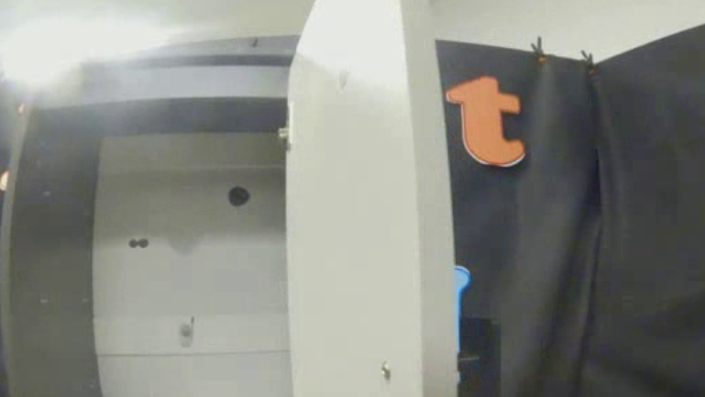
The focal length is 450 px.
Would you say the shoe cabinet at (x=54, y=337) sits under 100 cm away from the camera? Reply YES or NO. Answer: YES.
